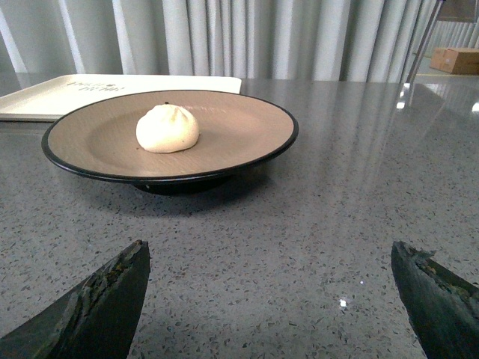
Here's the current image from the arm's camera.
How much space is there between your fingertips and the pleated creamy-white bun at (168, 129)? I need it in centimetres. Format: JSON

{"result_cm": 19.3}

